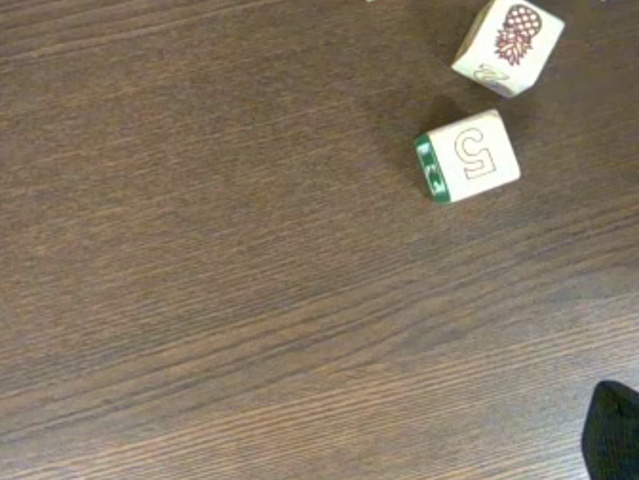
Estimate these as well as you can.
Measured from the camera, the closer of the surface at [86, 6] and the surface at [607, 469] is the surface at [607, 469].
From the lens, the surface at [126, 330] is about 28cm away.
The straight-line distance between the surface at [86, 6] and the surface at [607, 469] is 27cm.
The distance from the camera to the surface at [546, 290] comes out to 29cm.
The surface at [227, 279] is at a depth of 28cm.
